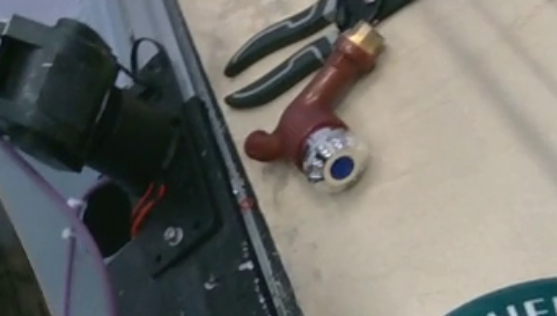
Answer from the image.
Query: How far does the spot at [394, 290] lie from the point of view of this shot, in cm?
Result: roughly 37.3 cm
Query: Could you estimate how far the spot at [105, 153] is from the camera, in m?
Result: roughly 0.497 m
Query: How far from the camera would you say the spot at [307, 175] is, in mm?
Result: roughly 411 mm
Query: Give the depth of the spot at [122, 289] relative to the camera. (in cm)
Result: roughly 51.5 cm
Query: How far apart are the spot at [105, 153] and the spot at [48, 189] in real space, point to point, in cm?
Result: roughly 16.7 cm
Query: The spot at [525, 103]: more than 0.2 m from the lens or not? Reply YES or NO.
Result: YES
